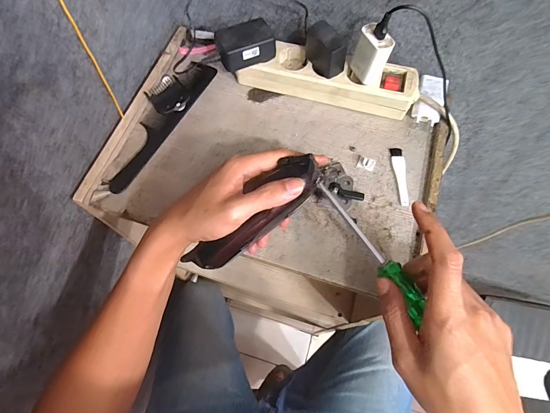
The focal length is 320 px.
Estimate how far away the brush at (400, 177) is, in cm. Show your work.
Opposite edges: (396, 147), (404, 206)
True span across the line of sight ≈ 7.2 cm
Span in pixels = √((404 - 396)² + (206 - 147)²) = 60 px
Depth = focal length × true span / span in pixels = 320 × 7.2 / 60 = 38.4 cm
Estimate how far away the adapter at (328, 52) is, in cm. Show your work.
Opposite edges: (325, 20), (325, 78)
True span across the line of sight ≈ 7.0 cm
Span in pixels = 78 - 20 = 58 px
Depth = focal length × true span / span in pixels = 320 × 7.0 / 58 = 38.6 cm
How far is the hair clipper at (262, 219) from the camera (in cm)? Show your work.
Opposite edges: (182, 262), (313, 154)
True span across the line of sight ≈ 17.2 cm
Span in pixels = √((313 - 182)² + (262 - 154)²) = 170 px
Depth = focal length × true span / span in pixels = 320 × 17.2 / 170 = 32.4 cm
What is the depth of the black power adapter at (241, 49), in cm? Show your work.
Opposite edges: (218, 53), (274, 34)
True span across the line of sight ≈ 7.3 cm
Span in pixels = √((274 - 218)² + (53 - 34)²) = 59 px
Depth = focal length × true span / span in pixels = 320 × 7.3 / 59 = 39.6 cm
